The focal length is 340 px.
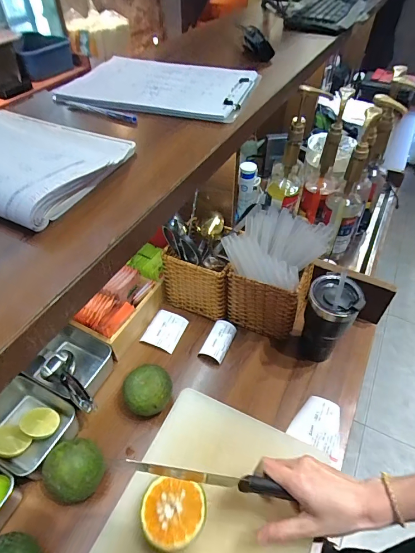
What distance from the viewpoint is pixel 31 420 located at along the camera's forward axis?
1.732 ft

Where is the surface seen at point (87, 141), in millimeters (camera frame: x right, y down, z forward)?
(-158, -178, 453)

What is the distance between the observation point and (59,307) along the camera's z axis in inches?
11.96

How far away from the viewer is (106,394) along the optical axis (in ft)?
1.927

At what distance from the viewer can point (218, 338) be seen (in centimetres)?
63.0

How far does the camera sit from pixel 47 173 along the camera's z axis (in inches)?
14.39

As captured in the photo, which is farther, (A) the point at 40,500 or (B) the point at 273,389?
(B) the point at 273,389

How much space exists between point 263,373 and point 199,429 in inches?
5.86

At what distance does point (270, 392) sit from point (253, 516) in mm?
182

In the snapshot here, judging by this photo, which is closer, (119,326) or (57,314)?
(57,314)

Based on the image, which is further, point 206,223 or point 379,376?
point 379,376

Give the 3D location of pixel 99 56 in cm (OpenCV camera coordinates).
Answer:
(-69.0, -140.0, 219.0)

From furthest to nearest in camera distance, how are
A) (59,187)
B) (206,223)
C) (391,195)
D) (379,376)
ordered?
1. (379,376)
2. (391,195)
3. (206,223)
4. (59,187)

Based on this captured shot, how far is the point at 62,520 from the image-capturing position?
0.464m

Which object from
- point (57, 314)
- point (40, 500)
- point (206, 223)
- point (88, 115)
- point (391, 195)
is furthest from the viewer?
point (391, 195)

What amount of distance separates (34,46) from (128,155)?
1610 mm

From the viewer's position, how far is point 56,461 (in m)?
0.444

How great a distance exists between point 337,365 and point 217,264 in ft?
0.930

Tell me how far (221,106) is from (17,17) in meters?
1.862

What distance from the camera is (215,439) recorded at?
0.529 metres

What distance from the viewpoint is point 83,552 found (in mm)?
442

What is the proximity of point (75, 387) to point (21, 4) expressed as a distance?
2392 millimetres

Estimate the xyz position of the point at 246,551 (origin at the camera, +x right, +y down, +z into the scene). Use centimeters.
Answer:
(4.9, 34.5, 43.2)
